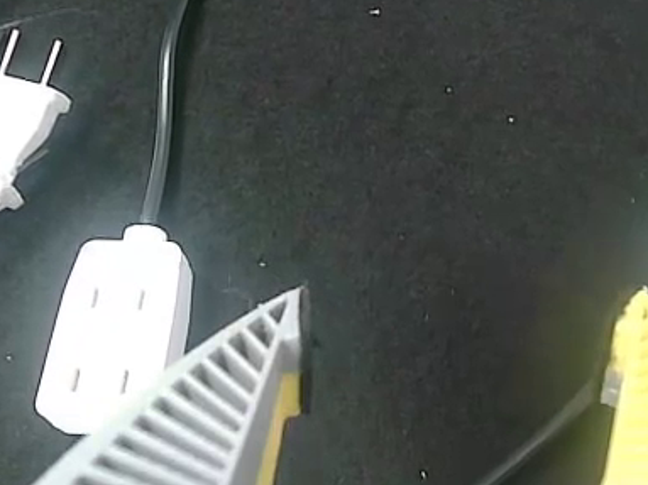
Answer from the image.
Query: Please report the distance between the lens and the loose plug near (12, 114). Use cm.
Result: 22.6 cm
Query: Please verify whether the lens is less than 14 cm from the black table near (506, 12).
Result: no
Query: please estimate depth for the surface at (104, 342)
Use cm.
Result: 20.3 cm
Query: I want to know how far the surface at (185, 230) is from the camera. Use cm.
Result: 23.8 cm
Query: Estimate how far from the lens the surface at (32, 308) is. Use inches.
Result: 9.1 in
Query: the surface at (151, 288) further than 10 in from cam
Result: no
